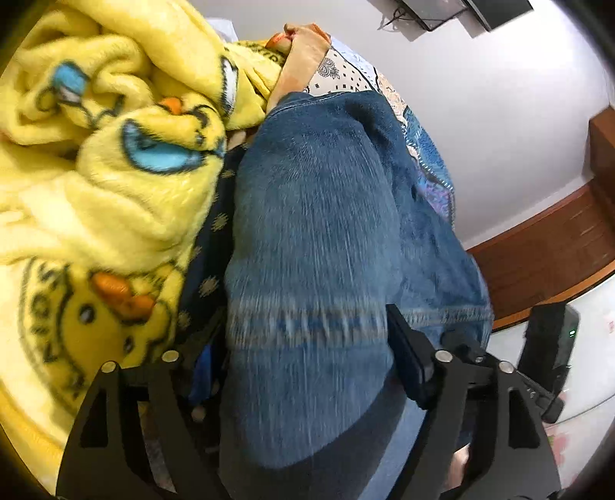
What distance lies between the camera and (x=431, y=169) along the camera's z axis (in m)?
0.46

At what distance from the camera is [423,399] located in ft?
0.20

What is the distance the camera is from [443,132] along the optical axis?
1.12 meters

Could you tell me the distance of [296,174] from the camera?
103 mm

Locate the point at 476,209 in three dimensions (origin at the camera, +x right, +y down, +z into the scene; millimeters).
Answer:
(1456, -332, 1633)

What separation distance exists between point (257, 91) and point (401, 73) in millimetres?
1118

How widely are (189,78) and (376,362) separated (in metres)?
0.15

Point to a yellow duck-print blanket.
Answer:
(96,173)

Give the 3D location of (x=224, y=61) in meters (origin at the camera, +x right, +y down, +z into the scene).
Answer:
(-0.049, -0.111, 0.101)

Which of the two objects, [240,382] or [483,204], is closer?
[240,382]

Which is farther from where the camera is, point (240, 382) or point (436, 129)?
point (436, 129)

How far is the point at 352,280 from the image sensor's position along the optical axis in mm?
81

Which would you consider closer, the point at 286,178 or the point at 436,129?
the point at 286,178

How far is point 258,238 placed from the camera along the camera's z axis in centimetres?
9.2

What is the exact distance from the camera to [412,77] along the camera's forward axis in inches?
34.62

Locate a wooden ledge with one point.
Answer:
[557, 246]

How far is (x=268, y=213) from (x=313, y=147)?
0.04 m

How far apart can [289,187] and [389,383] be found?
0.294 ft

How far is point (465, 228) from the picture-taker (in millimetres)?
1865
